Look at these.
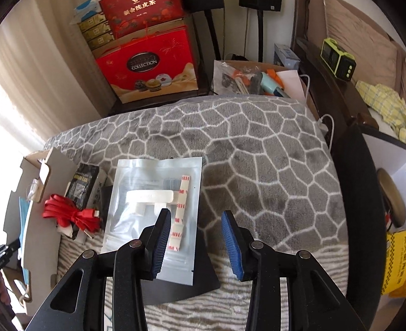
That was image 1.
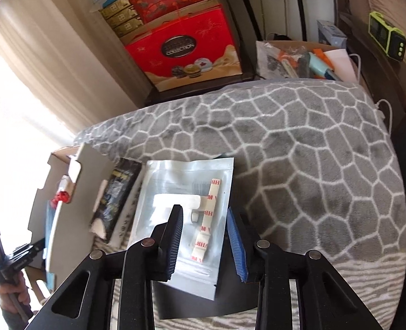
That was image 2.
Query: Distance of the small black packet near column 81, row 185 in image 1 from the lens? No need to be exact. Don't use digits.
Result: one hundred fifty-nine millimetres
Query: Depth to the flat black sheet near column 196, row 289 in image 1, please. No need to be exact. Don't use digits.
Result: one hundred twelve millimetres
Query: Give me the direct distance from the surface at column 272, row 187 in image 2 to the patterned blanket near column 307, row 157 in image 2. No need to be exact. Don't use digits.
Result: forty-six millimetres
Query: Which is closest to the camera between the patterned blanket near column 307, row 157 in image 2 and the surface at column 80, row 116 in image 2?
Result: the patterned blanket near column 307, row 157 in image 2
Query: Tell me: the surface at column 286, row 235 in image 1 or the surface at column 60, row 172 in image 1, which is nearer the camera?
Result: the surface at column 286, row 235 in image 1
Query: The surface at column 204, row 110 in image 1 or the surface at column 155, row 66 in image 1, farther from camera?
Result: the surface at column 155, row 66 in image 1
